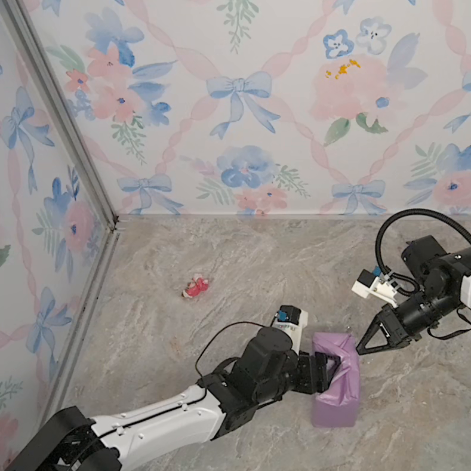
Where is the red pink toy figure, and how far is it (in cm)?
(196, 285), 106.2 cm
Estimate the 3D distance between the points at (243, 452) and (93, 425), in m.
0.434
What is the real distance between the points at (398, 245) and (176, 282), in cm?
58.3
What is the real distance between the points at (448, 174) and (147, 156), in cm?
78.4
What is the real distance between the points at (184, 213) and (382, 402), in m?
0.755
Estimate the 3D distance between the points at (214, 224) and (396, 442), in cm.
72.6
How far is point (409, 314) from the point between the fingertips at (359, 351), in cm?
11.9
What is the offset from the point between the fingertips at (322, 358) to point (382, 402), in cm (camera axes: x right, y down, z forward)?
12.7, 10.3, 6.3
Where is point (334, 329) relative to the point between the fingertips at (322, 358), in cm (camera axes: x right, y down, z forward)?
3.9, -2.9, 17.7
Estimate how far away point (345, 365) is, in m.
0.822
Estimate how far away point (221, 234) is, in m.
1.218
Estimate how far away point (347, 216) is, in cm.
129.0
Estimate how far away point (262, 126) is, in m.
1.072
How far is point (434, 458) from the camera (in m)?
0.844
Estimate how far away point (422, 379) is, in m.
0.944
